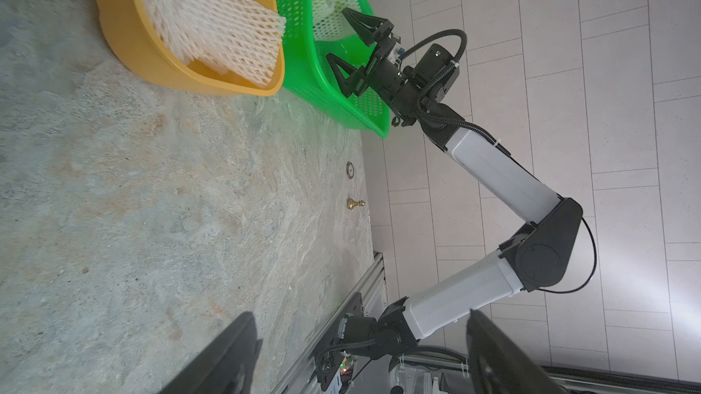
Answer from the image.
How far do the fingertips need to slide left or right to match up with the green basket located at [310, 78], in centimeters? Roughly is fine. Left: 7 cm
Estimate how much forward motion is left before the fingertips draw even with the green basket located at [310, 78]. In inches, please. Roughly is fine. 12 in
